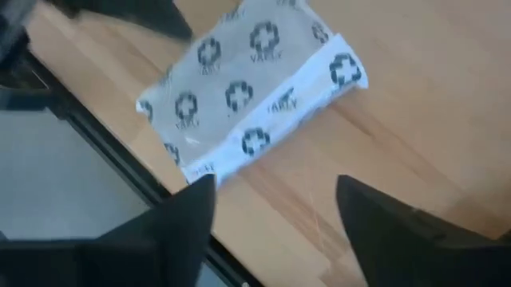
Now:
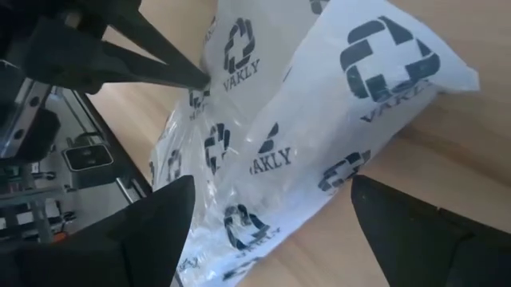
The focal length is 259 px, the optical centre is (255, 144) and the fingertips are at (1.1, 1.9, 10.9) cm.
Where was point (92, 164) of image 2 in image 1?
[23, 86]
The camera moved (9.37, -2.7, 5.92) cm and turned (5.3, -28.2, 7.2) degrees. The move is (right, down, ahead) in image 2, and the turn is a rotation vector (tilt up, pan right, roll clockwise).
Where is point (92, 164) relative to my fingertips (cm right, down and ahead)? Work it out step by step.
Match in image 1: (23, 86)
Lens distortion: small
With the camera's turn undone = (23, 86) rotated by (-5.3, 28.2, -7.2) degrees = (191, 137)
Shift in x = 191 − 92 = 99 px
Pixels from centre = 191 − 255 = -64 px
Depth = (focal length × move right − pixels from centre × move ahead) ÷ shift = (259 × 9.37 − (-64) × 5.92) ÷ 99 = (2426.83 − (-378.88)) ÷ 99 = 2805.71 ÷ 99 = 28.3 cm
Right of the camera = (x − centre x) × depth ÷ focal length = (92 − 255) × 28.3 ÷ 259 = -17.8 cm
Down from the camera = (y − centre y) × depth ÷ focal length = (164 − 144) × 28.3 ÷ 259 = 2.2 cm
From the fingertips = (right, down, depth) − fingertips = (-17.8, 2.2, 28.3) − (1.1, 1.9, 10.9) = (-18.9, 0.3, 17.4) cm
Between the fingers? no
